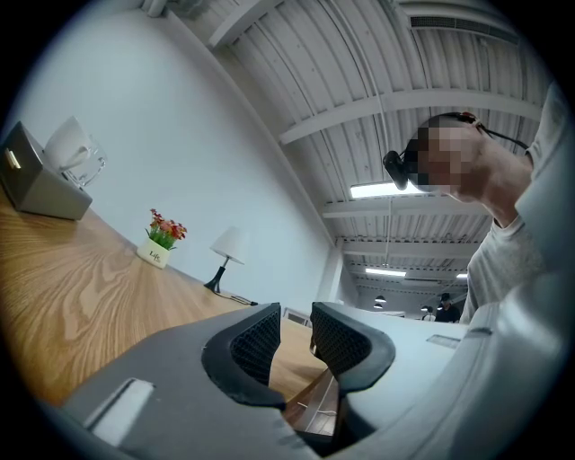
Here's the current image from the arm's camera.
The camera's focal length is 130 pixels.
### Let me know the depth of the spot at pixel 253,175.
1.57m

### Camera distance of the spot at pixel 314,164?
2.26m

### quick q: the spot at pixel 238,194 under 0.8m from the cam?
No

